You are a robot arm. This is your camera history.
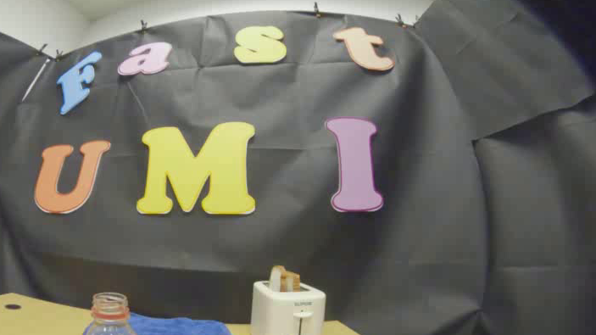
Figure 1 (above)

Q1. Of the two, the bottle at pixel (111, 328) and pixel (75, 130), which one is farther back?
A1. Probably pixel (75, 130).

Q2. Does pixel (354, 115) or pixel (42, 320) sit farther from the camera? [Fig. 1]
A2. Pixel (354, 115), I'd say.

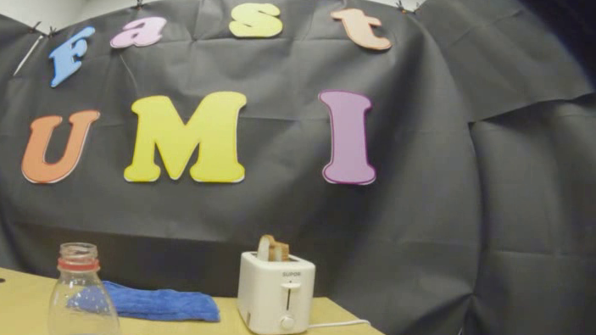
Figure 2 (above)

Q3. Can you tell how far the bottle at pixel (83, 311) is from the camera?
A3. 4.7 inches or so.

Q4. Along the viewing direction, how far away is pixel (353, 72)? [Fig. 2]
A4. Around 34.9 inches.

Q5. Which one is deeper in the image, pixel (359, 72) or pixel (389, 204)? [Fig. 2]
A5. It's pixel (359, 72).

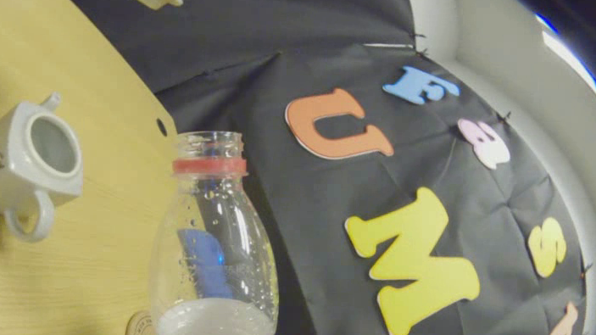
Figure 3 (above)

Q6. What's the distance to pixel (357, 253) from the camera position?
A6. Maybe 25.1 inches.

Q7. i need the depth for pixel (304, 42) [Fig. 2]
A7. It's roughly 35.7 inches from the lens.

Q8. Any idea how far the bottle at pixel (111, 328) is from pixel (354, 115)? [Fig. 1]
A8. Roughly 34.6 inches in a straight line.

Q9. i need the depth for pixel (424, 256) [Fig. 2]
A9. Close to 28.8 inches.

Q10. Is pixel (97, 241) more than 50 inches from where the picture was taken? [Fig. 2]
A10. No.

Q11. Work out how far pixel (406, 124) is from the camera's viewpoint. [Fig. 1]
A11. About 34.3 inches from the camera.

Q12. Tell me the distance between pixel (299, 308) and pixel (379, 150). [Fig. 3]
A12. That's roughly 20.3 inches.

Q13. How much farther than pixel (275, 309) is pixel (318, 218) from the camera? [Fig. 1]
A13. The gap is 12.7 inches.

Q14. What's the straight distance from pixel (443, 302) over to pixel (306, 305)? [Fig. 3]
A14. Around 13.8 inches.

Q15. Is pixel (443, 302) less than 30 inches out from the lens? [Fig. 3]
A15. Yes.

